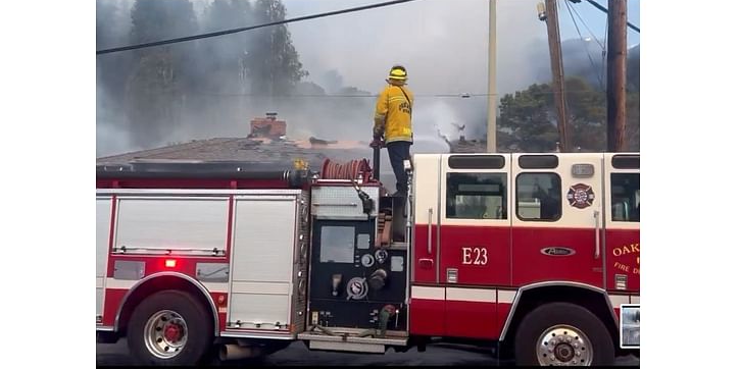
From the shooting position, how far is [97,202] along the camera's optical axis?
656cm

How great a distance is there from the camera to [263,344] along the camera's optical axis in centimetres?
655

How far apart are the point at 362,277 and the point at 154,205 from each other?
7.66 feet

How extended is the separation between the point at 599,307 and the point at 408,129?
2.91 metres

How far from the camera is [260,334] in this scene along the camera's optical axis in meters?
6.26

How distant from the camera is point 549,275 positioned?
5.83 m

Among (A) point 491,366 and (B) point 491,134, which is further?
(B) point 491,134

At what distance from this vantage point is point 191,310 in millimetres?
6307

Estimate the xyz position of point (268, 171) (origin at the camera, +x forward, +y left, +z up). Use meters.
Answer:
(6.42, 1.05, 0.13)

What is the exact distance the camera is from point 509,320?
5.87 meters

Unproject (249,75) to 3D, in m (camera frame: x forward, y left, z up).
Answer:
(10.35, 2.03, 1.83)

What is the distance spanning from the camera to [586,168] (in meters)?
5.93

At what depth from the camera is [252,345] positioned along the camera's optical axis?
6588mm

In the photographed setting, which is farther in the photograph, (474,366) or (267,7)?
(267,7)

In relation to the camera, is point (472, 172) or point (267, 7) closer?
point (472, 172)

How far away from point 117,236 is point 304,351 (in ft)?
8.24

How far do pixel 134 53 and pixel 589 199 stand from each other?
7.59 m

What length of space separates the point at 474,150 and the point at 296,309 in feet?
15.5

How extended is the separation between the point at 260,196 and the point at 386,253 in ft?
4.65

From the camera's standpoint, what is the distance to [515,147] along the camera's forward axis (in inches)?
394

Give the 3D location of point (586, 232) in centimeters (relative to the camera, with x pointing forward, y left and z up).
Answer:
(581, -204, -46)
